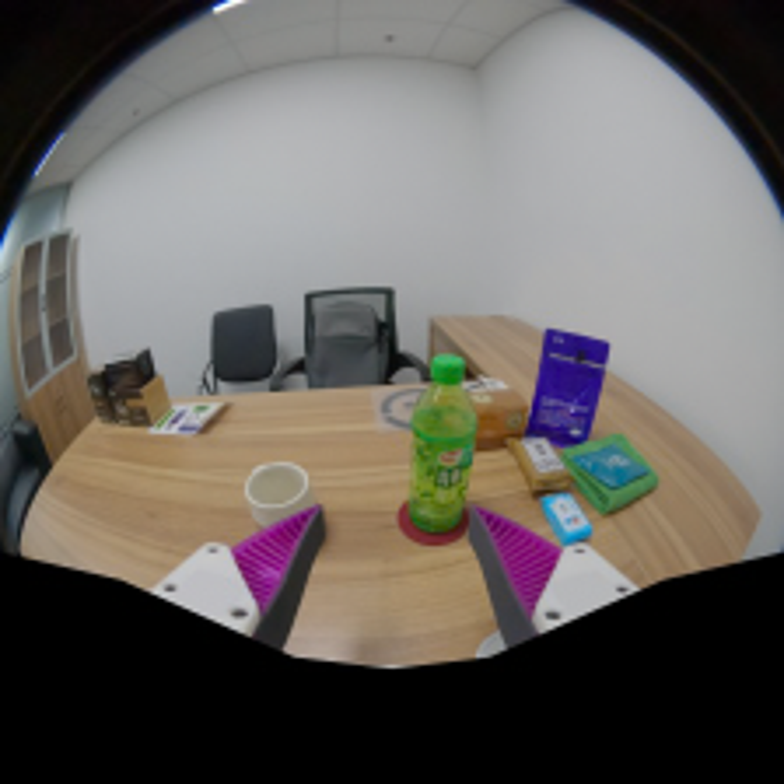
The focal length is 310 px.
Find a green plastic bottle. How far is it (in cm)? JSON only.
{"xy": [442, 446], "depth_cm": 28.3}
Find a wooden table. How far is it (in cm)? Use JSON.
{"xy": [351, 474], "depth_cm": 43.7}
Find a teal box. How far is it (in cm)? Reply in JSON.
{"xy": [610, 474], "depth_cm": 34.5}
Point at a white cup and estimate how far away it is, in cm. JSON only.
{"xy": [274, 491], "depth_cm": 33.9}
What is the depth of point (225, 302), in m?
1.573
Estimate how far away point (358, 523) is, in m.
0.351
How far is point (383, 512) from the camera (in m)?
0.367
